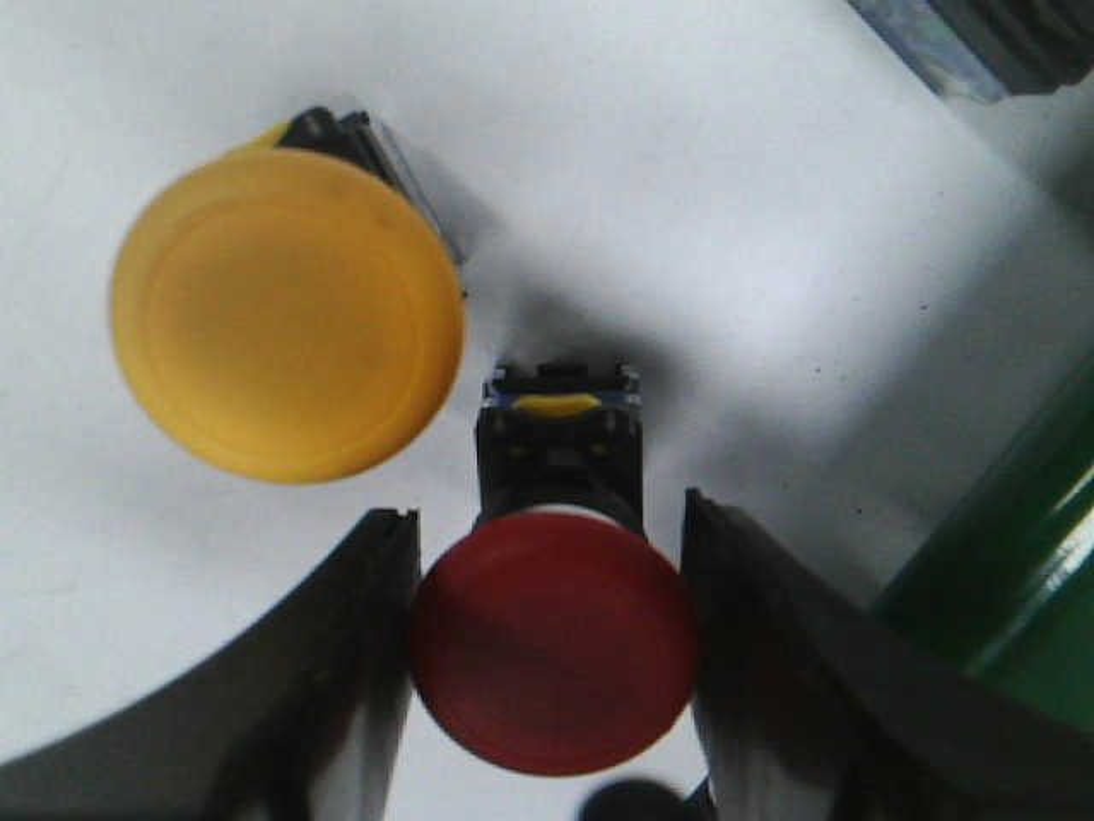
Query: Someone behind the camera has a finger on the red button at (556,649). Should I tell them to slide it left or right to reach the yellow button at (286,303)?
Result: Left
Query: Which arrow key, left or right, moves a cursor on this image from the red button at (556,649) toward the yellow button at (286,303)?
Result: Left
